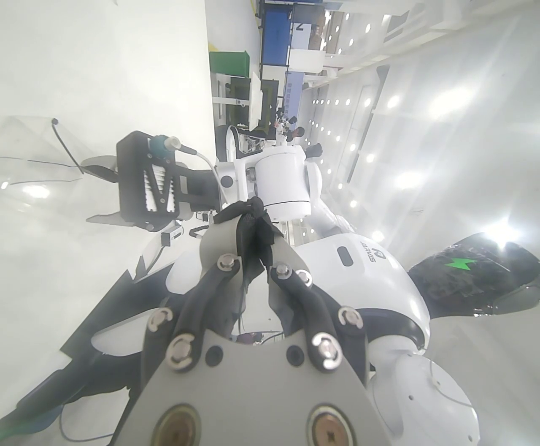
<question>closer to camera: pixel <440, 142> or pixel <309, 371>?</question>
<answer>Pixel <309, 371></answer>
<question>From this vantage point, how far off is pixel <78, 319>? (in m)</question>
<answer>0.290 m</answer>
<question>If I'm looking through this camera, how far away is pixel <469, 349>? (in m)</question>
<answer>3.020 m</answer>
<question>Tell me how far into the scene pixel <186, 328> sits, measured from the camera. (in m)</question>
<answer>0.064 m</answer>
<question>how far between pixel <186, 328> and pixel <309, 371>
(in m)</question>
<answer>0.041 m</answer>
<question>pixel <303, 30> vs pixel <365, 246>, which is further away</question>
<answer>Pixel <303, 30></answer>
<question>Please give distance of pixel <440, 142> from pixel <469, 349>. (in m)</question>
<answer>3.889 m</answer>
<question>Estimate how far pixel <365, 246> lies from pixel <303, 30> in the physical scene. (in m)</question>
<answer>6.636 m</answer>
